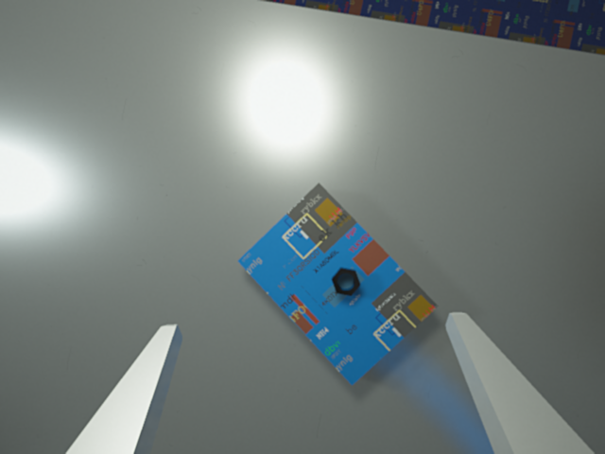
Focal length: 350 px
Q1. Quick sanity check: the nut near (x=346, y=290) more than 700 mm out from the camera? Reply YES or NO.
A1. NO.

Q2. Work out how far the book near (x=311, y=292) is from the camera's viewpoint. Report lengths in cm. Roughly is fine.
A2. 36 cm.

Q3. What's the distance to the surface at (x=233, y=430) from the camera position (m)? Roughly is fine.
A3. 0.40 m.

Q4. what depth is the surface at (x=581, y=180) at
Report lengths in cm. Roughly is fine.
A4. 37 cm.

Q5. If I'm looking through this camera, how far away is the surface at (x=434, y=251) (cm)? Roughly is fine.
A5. 38 cm.

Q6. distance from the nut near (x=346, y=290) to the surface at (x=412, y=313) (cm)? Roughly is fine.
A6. 7 cm.

